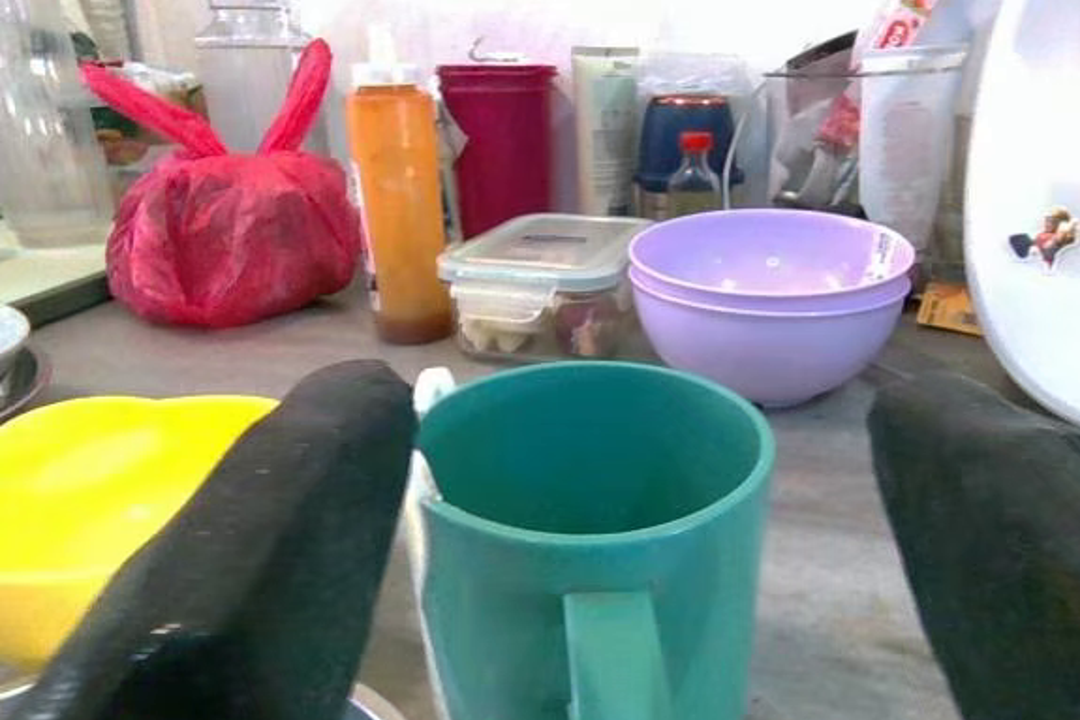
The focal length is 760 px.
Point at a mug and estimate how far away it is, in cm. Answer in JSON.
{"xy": [592, 553], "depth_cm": 13.5}
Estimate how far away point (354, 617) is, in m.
0.076
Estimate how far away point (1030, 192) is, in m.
0.343
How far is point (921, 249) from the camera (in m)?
0.521
